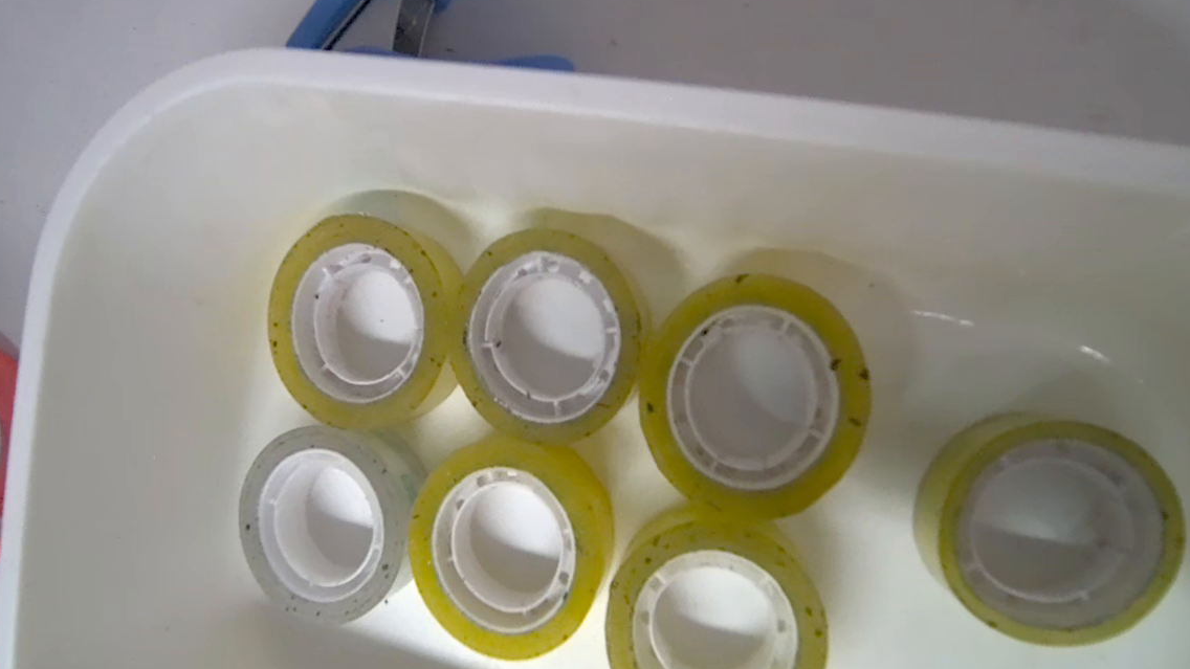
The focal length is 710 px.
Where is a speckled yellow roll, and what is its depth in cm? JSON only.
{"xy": [514, 522], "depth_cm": 18.0}
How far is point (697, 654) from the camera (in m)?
0.17
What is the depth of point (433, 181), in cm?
16.7
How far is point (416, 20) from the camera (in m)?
0.17
